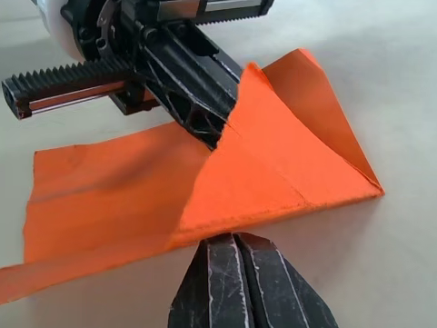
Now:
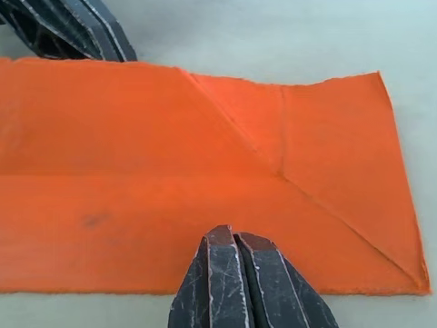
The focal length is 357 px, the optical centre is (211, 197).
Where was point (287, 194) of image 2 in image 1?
[323, 122]
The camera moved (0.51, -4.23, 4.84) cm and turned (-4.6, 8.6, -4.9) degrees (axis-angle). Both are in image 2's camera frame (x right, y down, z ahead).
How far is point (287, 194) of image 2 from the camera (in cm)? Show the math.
Match in image 1: (323, 122)
Lens distortion: small
Corrected for the turn = (323, 122) rotated by (4.6, -8.6, 4.9) degrees = (275, 102)
Parallax in y = 102 - 194 = -92 px
Pixels from centre = 102 - 197 = -95 px
Depth = (focal length * move down - pixels from centre * move ahead) / parallax = (357 * (-4.23) - (-95) * 4.84) / (-92) = (-1510.11 - (-459.8)) / (-92) = -1050.31 / (-92) = 11.4 cm
